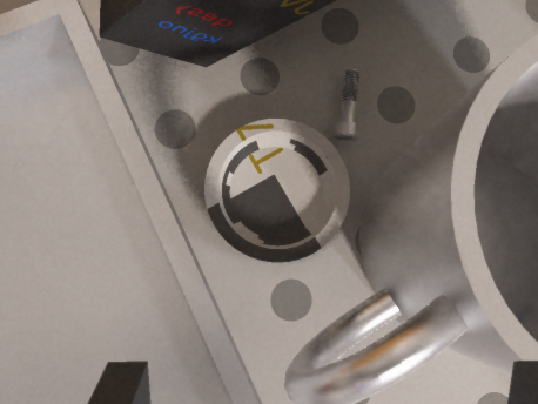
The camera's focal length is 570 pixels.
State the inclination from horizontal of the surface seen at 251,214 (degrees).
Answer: 0 deg
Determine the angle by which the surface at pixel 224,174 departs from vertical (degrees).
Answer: 34 deg
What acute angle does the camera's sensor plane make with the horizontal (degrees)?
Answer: 9 deg
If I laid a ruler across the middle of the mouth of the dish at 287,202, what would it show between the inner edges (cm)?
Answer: 4 centimeters
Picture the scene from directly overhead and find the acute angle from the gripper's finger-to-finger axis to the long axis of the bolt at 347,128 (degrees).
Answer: 84 deg
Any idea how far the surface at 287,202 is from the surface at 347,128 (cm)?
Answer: 4 centimeters
